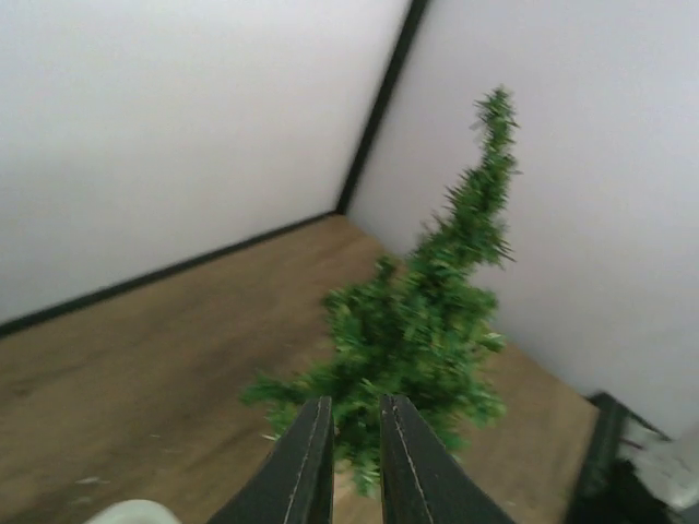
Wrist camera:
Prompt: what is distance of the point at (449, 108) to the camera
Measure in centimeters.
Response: 90.2

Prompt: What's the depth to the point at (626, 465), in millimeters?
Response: 549

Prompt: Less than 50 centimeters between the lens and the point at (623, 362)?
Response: no

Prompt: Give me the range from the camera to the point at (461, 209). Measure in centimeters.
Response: 32.4

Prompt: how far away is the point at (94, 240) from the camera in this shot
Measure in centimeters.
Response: 62.9

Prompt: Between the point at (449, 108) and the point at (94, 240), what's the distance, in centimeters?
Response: 71.1

